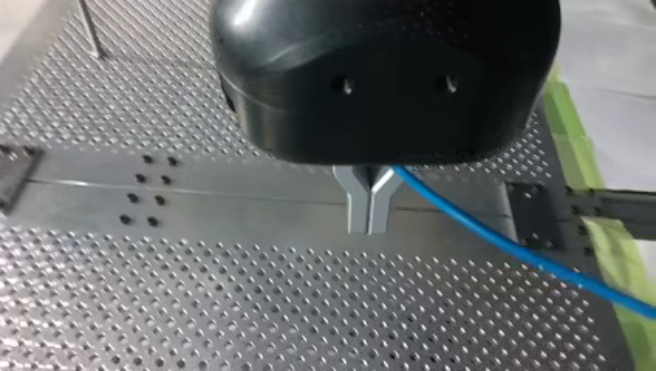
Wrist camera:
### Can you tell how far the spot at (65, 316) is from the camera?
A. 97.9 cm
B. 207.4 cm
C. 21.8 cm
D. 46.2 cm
D. 46.2 cm

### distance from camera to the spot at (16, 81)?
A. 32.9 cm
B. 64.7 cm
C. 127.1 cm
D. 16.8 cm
B. 64.7 cm

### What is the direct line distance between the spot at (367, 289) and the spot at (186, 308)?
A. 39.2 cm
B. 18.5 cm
B. 18.5 cm

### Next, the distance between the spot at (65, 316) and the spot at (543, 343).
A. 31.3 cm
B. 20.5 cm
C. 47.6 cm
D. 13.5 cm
C. 47.6 cm

